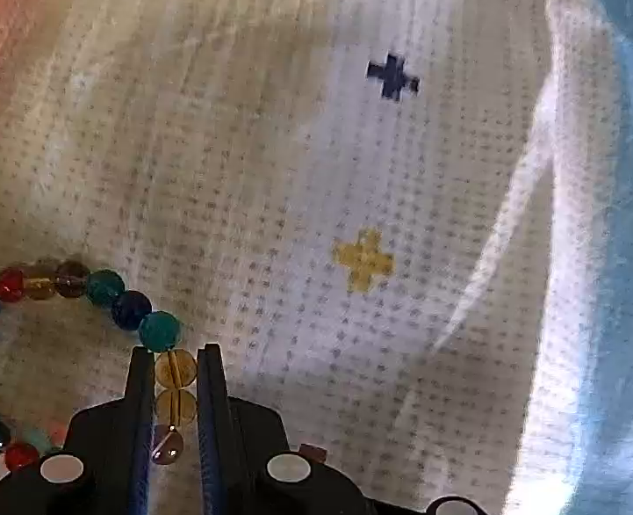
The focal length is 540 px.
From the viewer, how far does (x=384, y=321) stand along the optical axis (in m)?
0.137

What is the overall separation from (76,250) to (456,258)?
0.101 m

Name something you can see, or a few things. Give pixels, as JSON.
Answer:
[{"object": "multicoloured glass-bead bracelet", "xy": [63, 358]}]

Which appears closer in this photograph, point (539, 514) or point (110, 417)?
point (110, 417)

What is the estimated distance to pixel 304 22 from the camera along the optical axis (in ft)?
0.509

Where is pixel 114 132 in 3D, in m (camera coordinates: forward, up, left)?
(0.139, 0.035, 0.055)

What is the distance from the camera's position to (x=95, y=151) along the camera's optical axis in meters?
0.137

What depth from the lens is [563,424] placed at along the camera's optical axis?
5.51 inches

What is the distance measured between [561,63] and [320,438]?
0.142 meters

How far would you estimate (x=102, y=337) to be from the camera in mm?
126

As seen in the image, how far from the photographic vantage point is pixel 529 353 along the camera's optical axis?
0.457ft

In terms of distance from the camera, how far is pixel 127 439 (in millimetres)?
83

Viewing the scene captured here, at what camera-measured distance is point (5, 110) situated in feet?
0.446

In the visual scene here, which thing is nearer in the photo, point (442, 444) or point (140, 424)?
point (140, 424)

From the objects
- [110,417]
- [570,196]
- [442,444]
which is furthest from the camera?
[570,196]

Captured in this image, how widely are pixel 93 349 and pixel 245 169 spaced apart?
6.1 cm

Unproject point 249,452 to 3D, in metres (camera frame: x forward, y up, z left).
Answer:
(0.088, -0.033, 0.010)

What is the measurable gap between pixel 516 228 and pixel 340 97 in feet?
0.206
